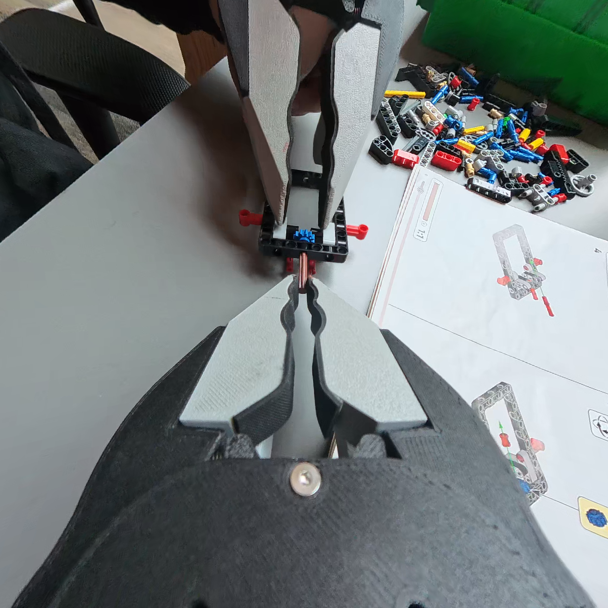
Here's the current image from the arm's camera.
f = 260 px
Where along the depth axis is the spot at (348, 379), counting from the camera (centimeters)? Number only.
7.5
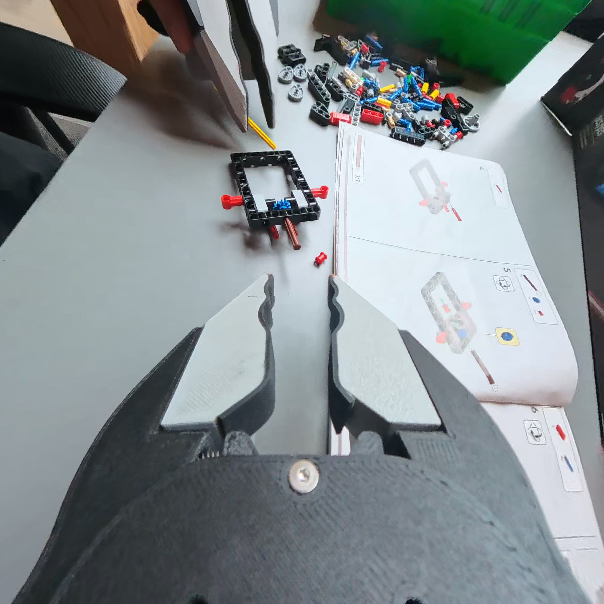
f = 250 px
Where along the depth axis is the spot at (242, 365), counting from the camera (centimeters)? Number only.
7.9
